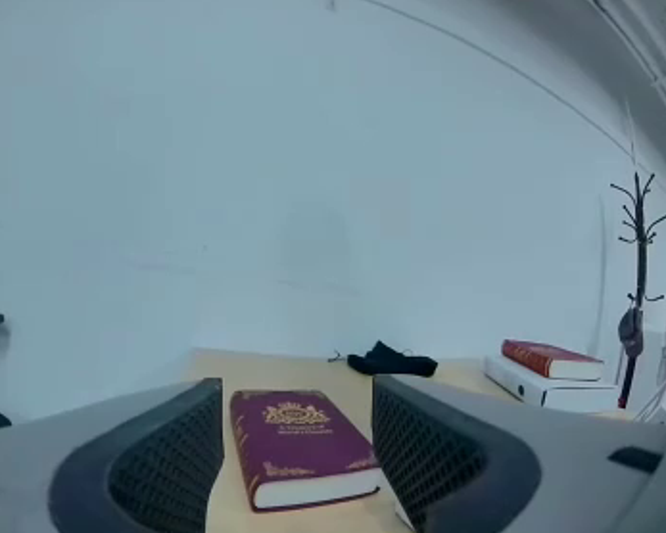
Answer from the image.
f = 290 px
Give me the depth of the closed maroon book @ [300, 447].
12.5 inches
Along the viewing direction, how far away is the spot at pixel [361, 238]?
35.1 inches
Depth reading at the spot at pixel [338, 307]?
34.4 inches
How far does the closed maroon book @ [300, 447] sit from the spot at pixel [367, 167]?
31.4 inches
